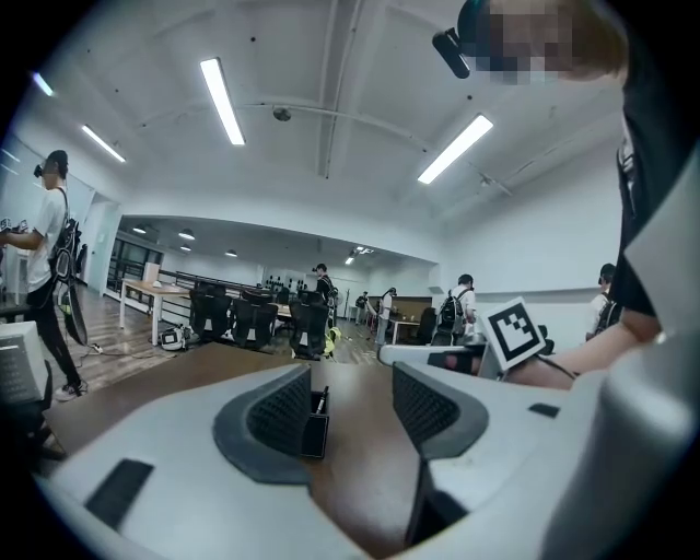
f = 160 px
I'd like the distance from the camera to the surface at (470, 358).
0.16 m
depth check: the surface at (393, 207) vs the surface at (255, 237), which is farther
The surface at (255, 237)
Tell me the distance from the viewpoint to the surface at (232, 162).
2.63 m
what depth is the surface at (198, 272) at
3.93 m
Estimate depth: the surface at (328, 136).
2.04 m
